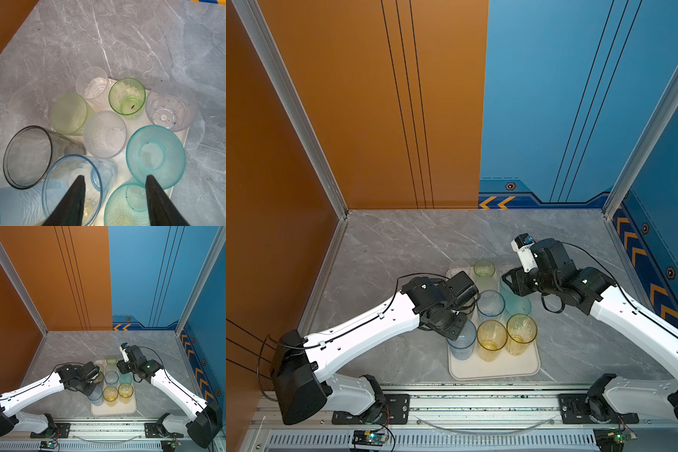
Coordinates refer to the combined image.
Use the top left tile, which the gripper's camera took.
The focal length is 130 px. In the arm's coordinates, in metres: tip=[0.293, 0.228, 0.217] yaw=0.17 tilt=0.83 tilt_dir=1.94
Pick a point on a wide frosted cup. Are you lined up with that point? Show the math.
Wide frosted cup: at (171, 108)
Going straight down, the gripper lands at: (129, 170)
Offset right in the image ~ 0.088 m
Offset up in the image ~ 0.113 m
Image right, in the arm's axes = (cos(yaw), sin(yaw)) = (cos(0.17), sin(0.17)) = (0.986, 0.169)
Image up, in the arm's axes = (-sin(yaw), cos(yaw)) = (-0.169, 0.986)
Move = offset right * image right + offset up * image up = 0.088 * (0.986, 0.169) + 0.113 * (-0.169, 0.986) = (0.068, 0.126) m
Goal = tip + move = (0.293, 0.228) + (0.068, 0.126) = (0.361, 0.354) m
Distance to move = sqrt(0.068**2 + 0.126**2) = 0.143 m
Lined up (within 0.02 m)? 0.143 >= 0.02, so no
